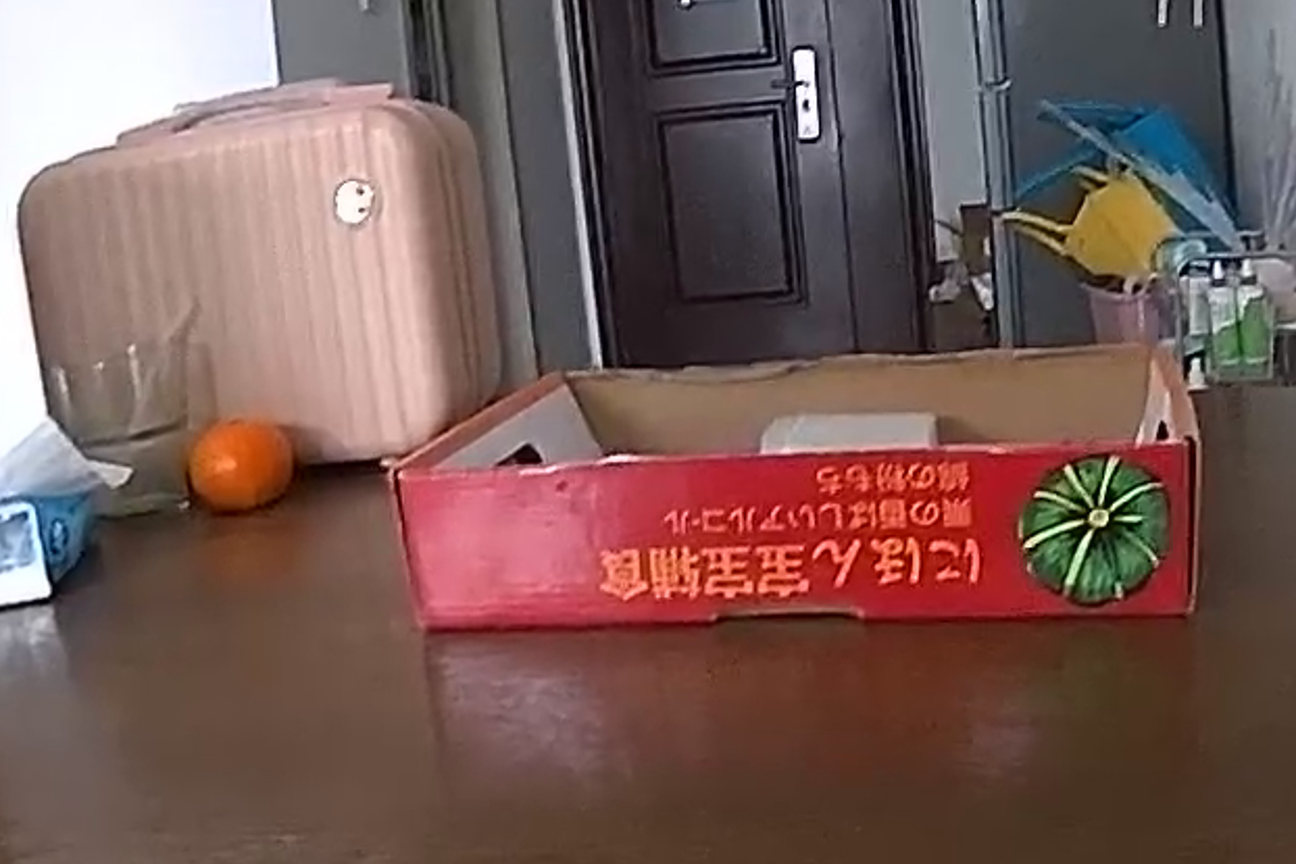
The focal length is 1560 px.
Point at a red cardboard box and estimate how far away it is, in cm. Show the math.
Position in the image: (607, 498)
Endpoints: (397, 497), (1196, 480)
Size in the image = √((1196 − 397)² + (497 − 480)²) = 799 px
True size ≈ 31.4 cm
Distance = focal length × true size / size in the image = 1560 × 31.4 / 799 = 61.3 cm
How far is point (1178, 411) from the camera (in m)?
0.62
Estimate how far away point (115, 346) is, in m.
0.95
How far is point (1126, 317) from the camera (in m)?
2.89
